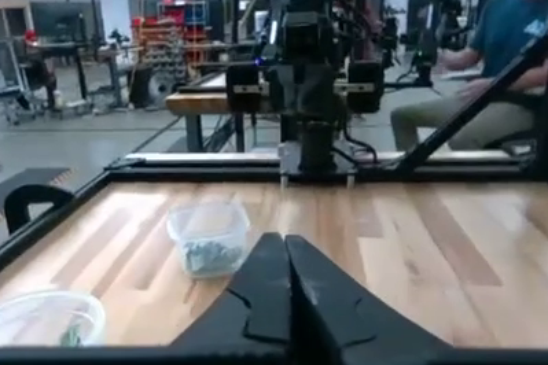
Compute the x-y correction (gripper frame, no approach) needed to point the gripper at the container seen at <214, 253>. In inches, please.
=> Left: 1.8 inches, down: 6.8 inches.
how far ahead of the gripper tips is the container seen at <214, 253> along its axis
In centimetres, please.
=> ~31.7 centimetres.
